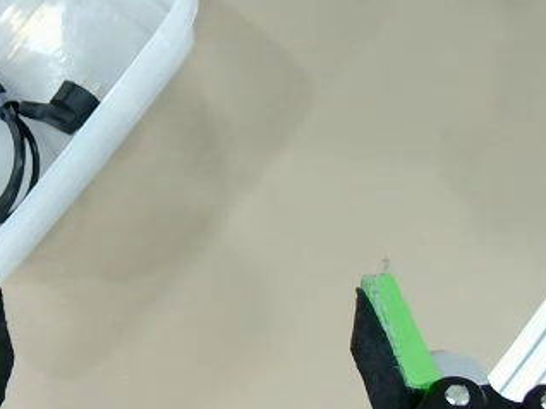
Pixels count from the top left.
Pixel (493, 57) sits 481 mm from the camera.
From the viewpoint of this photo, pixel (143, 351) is 497 mm away.
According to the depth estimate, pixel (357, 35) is 490 mm from the camera.
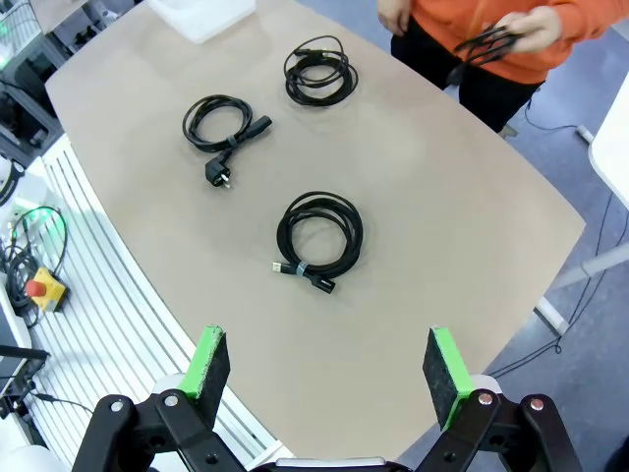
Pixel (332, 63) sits 624 mm from the camera.
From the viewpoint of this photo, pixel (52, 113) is 1644 mm away.
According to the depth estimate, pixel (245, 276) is 526 mm from the camera.
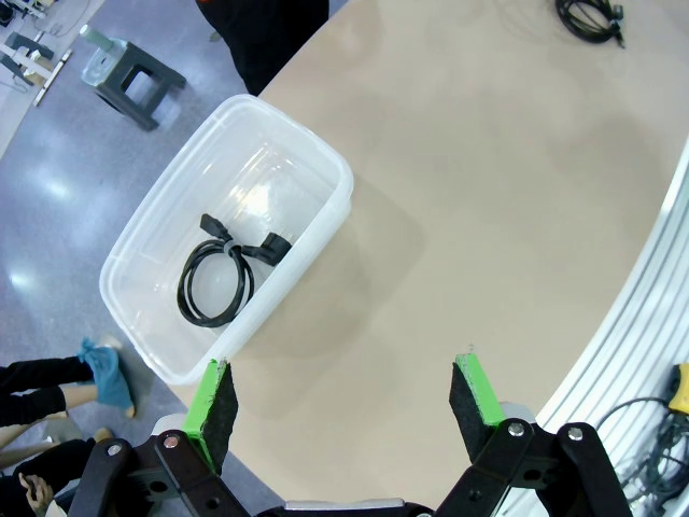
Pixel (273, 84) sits 574 mm from the camera.
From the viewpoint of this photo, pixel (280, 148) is 526 mm away.
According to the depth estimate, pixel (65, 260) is 1763 mm from the camera.
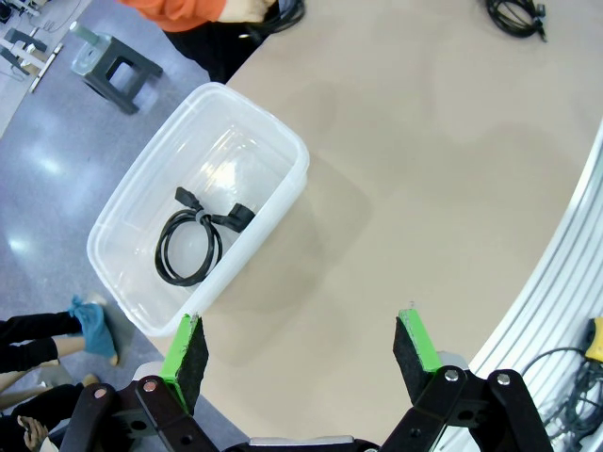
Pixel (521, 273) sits 426 mm from the camera.
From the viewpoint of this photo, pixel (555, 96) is 442 mm away.
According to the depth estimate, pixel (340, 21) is 547 mm from the camera.
